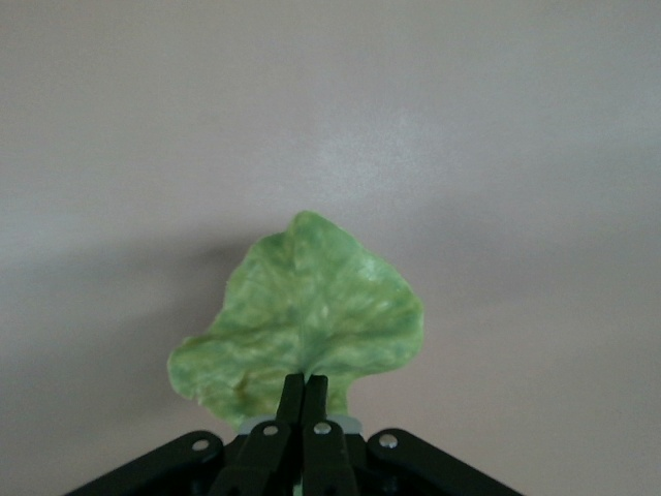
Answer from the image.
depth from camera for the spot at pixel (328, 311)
About 17.2 cm

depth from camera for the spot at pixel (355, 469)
About 10.6 cm

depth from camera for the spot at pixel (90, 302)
About 32.5 cm

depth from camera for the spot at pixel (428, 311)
About 35.8 cm

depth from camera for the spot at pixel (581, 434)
About 38.9 cm

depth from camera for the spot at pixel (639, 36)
About 35.4 cm

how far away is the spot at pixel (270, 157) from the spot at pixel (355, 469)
About 26.7 cm

